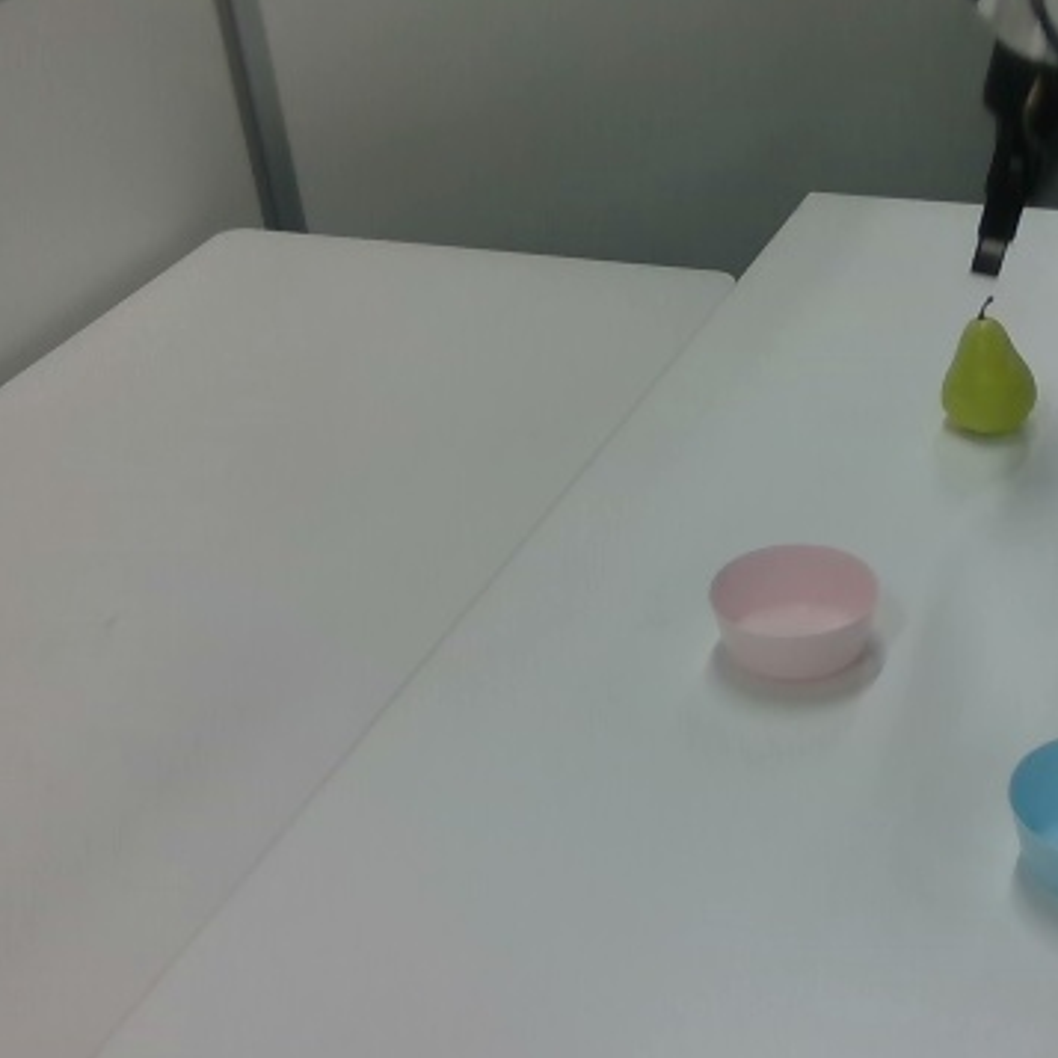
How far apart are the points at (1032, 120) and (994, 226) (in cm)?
7.7
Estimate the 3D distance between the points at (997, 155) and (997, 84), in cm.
5.5
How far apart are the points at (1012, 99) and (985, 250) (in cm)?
11.1
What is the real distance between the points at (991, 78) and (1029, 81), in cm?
3.7
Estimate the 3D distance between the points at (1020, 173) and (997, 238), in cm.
5.1
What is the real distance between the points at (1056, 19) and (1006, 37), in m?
0.141
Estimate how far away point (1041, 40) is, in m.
1.223
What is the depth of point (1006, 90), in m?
1.267
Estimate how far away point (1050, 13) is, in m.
1.109
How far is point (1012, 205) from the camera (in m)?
1.284
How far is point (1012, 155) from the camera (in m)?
1.292
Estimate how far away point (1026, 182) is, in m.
1.271
